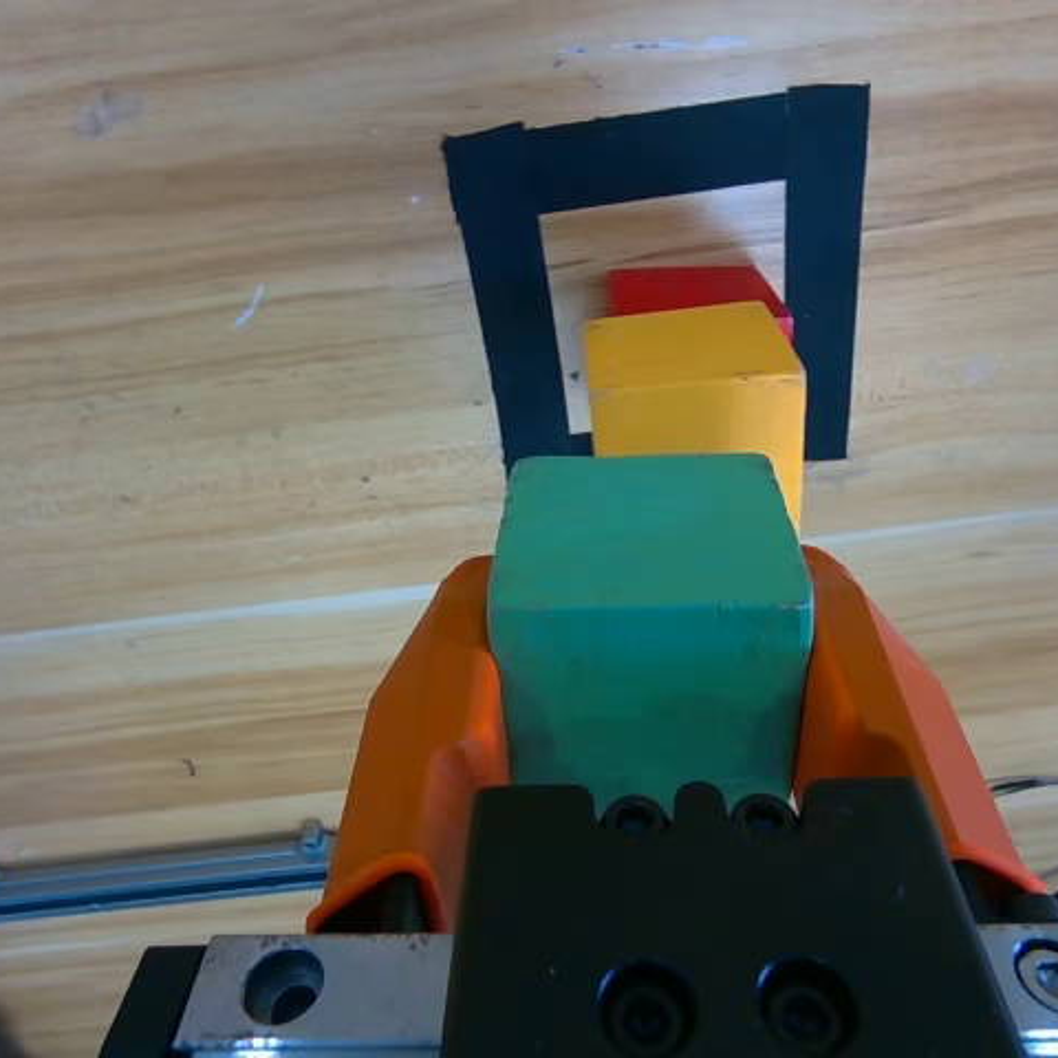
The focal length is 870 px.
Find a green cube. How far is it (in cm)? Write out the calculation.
Position in the image: (649, 609)
Edges: (490, 635), (814, 629)
Size in pixels = sqrt((814 - 490)**2 + (635 - 629)**2) = 324 px
Physical size ~ 4.0 cm
Distance from the camera = focal length * physical size / size in pixels = 870 * 4.0 / 324 = 10.7 cm
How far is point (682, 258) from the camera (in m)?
0.225
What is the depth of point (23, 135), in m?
0.202
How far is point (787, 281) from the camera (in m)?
0.230
